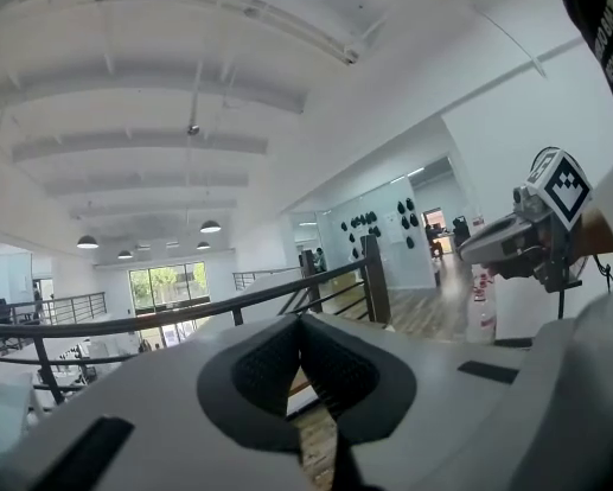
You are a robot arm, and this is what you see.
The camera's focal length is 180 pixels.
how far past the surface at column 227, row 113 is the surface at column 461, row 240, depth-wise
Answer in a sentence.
Behind the surface at column 227, row 113, at a greater camera distance, sits the surface at column 461, row 240, by 2.22 m.
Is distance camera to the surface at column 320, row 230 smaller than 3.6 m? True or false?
false
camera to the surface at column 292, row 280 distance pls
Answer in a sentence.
The surface at column 292, row 280 has a depth from the camera of 3.11 m.
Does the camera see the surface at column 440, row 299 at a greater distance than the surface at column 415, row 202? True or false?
false
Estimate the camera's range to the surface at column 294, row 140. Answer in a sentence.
From the viewpoint of this photo, the surface at column 294, row 140 is 2.89 m away.
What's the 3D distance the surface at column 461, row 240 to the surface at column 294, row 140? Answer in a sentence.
A straight line from the surface at column 461, row 240 to the surface at column 294, row 140 would be 5.57 m long.
